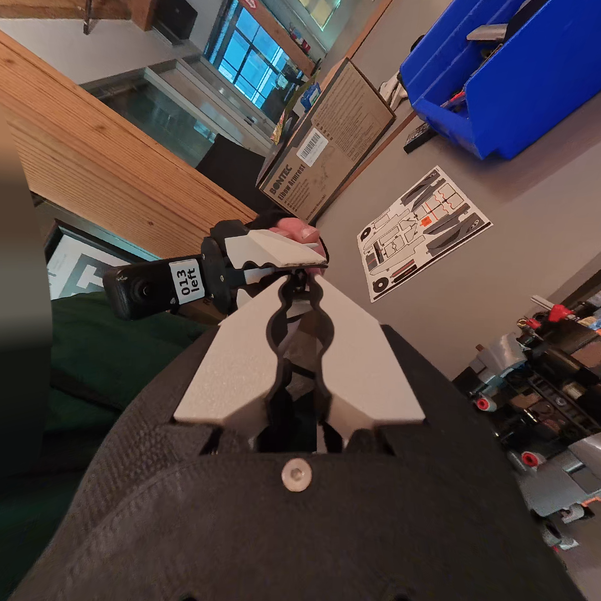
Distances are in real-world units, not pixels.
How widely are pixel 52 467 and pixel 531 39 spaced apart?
51.8 centimetres

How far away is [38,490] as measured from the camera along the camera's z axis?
205 millimetres

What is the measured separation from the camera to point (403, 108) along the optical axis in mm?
507

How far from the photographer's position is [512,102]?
0.22 metres

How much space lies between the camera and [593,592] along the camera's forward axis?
120 millimetres

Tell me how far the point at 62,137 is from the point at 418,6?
1.03 meters

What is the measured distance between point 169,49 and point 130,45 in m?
0.94

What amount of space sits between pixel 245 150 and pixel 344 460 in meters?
1.41

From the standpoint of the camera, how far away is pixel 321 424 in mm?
300

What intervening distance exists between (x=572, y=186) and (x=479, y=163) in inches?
4.43

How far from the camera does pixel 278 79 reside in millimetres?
4857

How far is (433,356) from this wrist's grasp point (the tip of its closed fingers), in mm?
162

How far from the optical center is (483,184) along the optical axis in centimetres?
27.8

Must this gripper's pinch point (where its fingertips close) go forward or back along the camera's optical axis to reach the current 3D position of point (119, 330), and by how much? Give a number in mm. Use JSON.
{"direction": "forward", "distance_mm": 155}

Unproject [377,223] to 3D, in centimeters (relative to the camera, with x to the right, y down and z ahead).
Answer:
(12.3, -12.3, 40.2)

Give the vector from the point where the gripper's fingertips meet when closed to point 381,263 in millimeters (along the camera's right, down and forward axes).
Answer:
(113, -37, 202)

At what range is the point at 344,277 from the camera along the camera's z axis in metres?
0.41

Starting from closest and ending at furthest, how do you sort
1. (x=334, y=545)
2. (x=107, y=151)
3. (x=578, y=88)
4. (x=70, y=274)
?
(x=334, y=545) → (x=578, y=88) → (x=107, y=151) → (x=70, y=274)

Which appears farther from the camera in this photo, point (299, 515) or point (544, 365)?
point (544, 365)

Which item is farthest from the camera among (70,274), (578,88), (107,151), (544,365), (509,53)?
(70,274)

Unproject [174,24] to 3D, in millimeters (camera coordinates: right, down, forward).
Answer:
(-2164, -4723, 4321)

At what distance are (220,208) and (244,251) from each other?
0.50 meters

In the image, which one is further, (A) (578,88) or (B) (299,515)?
(A) (578,88)

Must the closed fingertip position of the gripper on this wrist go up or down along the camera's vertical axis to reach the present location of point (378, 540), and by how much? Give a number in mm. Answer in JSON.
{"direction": "down", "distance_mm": 54}

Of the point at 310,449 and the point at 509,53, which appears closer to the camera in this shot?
the point at 509,53

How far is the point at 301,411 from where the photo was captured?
362 millimetres

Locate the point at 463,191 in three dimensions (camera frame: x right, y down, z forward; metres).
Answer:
(0.191, -0.128, 0.295)
